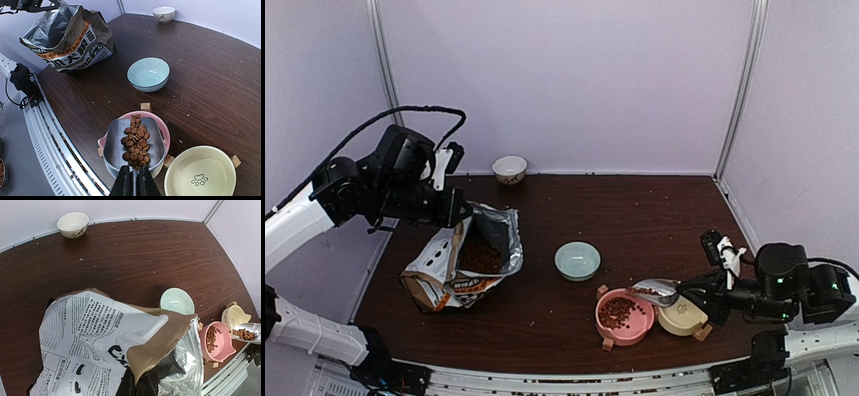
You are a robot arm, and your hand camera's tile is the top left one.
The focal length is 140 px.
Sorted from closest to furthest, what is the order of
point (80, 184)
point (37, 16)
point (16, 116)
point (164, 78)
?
point (80, 184) < point (164, 78) < point (16, 116) < point (37, 16)

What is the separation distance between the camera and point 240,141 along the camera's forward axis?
23.7cm

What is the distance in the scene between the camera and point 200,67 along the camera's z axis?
395 mm

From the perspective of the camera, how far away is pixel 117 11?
860mm

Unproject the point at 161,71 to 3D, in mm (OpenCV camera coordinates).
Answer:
(77, -69, 362)

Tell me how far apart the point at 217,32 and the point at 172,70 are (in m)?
0.337

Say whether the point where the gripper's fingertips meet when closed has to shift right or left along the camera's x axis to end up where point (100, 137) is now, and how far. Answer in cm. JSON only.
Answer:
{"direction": "left", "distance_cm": 8.3}

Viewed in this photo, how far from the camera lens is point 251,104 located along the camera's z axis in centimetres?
27.7

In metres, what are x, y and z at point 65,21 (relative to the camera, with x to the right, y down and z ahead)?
(-0.185, -0.208, 0.312)

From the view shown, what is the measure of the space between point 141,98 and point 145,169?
11.74 inches

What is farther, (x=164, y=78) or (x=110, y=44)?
(x=110, y=44)

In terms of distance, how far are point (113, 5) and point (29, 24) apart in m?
0.566

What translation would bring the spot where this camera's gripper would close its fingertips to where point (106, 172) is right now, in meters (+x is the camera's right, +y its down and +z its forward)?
(-0.060, 0.114, 0.182)

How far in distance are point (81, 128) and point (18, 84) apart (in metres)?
0.346

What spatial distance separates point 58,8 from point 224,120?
19.90 inches

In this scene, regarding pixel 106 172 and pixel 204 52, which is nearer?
pixel 106 172

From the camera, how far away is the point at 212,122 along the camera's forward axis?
0.285 m

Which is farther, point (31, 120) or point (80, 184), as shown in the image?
point (31, 120)

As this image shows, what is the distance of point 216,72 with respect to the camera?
14.50 inches

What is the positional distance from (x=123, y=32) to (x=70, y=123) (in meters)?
0.505

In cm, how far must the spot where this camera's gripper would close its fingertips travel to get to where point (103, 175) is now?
22.6

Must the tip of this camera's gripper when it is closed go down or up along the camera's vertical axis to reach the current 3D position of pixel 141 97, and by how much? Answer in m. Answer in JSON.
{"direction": "up", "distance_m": 0.054}

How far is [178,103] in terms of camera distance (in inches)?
13.38

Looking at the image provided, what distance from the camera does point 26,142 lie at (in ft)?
1.212

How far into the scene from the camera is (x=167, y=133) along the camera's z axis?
24.7 cm

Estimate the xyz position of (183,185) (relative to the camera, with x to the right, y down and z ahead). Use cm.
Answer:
(9.2, 15.9, 20.4)

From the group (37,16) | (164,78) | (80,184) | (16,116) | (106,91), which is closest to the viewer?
(80,184)
